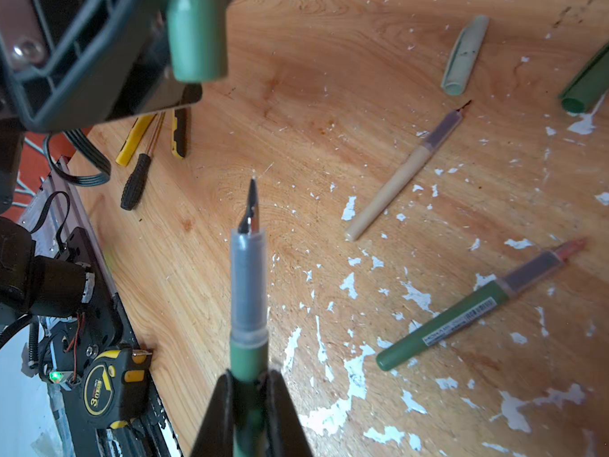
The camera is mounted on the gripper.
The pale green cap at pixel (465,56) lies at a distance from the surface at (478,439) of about 9.0 inches.
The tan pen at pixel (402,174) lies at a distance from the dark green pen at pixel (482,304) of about 3.6 inches.
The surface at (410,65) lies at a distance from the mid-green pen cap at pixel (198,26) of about 9.8 inches.
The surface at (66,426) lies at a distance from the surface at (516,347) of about 16.1 inches.
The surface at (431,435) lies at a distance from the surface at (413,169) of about 6.1 inches.
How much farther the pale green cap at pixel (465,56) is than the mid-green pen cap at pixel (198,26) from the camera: 7.0 inches.
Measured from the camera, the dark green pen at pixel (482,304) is 7.6 inches away.
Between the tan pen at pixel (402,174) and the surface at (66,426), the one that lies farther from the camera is the surface at (66,426).
